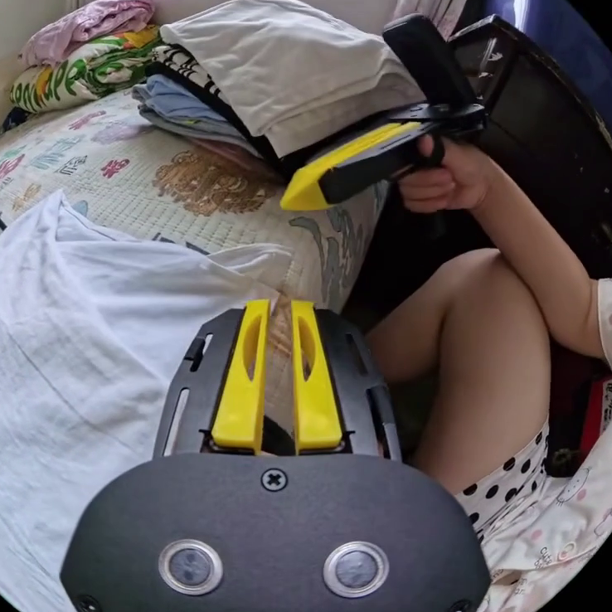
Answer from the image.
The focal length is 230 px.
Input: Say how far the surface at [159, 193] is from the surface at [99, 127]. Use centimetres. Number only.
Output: 59.0
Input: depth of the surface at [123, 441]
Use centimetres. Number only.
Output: 13.9
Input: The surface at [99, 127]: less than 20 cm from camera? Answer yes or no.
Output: no
